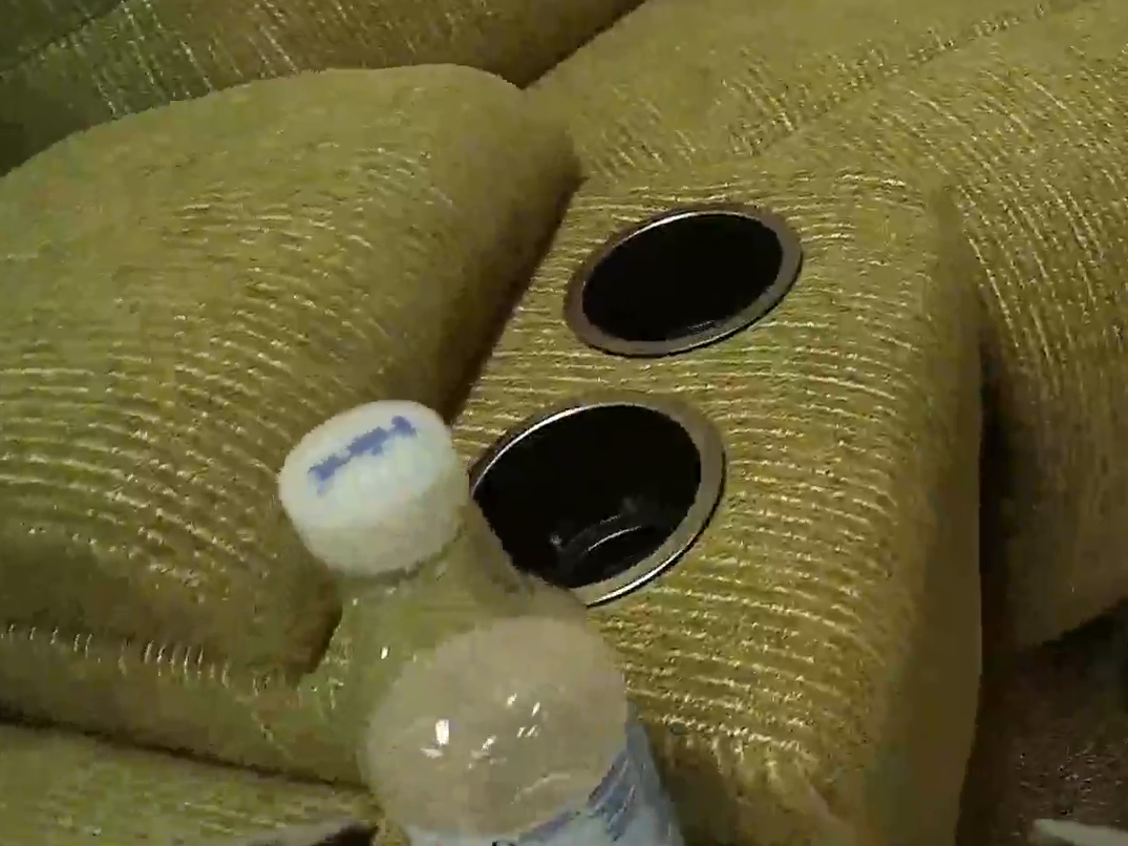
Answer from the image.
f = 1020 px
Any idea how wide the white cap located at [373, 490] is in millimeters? about 33mm
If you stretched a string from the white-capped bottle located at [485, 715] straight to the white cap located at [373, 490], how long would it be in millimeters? about 59mm
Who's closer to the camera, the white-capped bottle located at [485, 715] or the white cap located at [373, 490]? the white cap
